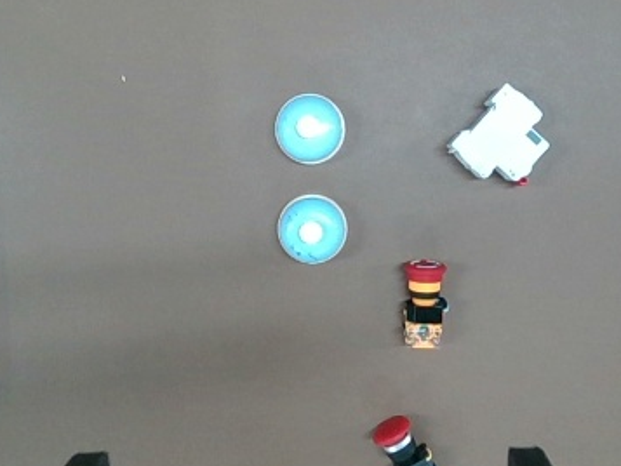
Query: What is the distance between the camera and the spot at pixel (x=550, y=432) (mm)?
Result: 637 millimetres
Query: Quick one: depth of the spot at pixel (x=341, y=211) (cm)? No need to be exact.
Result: 61 centimetres
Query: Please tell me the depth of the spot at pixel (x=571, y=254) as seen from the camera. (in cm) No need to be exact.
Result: 62 centimetres
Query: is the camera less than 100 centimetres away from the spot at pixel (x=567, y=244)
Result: yep
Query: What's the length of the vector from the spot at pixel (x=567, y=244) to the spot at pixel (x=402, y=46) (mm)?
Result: 240 millimetres
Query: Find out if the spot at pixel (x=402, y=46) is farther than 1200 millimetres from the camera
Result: nope
